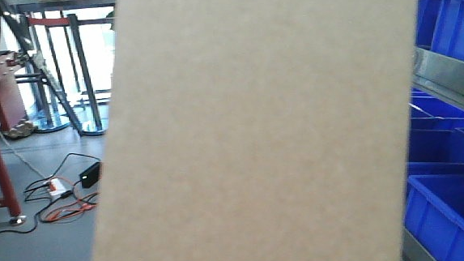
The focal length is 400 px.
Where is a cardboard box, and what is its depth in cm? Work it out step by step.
Location: (251, 179)
Edge pixels: (104, 169), (403, 188)
Apparent size = √((403 − 104)² + (188 − 169)²) = 300 px
True size ≈ 5.2 cm
Depth = focal length × true size / apparent size = 400 × 5.2 / 300 = 6.9 cm
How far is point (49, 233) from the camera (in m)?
1.824
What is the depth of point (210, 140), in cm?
6.4
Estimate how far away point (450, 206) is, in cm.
104.9
